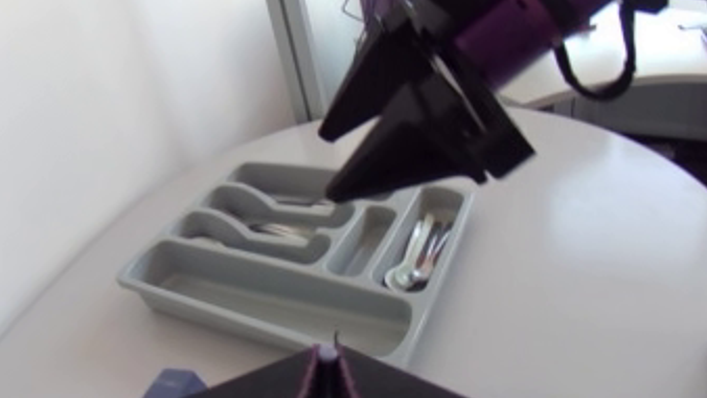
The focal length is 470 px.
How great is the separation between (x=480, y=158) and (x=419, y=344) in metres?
0.30

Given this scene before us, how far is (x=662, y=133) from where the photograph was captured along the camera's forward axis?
1991 millimetres

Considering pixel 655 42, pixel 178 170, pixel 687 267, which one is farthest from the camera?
pixel 655 42

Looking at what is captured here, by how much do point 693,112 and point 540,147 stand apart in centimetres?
183.9

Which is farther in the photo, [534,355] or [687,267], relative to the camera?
[687,267]

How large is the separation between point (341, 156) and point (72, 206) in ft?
1.52

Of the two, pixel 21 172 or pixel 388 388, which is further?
pixel 21 172

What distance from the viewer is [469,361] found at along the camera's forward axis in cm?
40.8

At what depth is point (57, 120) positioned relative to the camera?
65.5cm

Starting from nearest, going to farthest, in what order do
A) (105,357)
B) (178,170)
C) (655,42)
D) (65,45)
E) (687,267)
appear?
(687,267)
(105,357)
(65,45)
(178,170)
(655,42)

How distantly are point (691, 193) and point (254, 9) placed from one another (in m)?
1.06

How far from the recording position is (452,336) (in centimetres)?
43.7

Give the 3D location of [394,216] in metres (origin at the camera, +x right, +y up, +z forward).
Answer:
(0.048, -0.021, 0.560)

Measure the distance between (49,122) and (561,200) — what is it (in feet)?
2.52

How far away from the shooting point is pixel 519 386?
0.37m

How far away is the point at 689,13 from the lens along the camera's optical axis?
55.11 inches

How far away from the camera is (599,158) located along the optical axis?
658 millimetres

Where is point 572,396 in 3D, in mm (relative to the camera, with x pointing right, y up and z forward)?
(190, -165, 351)

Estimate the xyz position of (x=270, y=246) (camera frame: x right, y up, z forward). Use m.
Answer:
(-0.102, -0.058, 0.581)

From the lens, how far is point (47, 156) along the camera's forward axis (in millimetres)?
639

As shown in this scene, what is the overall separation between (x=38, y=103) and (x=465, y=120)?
696 mm

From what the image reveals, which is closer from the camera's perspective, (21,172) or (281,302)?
(281,302)

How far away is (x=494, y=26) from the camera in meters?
0.20
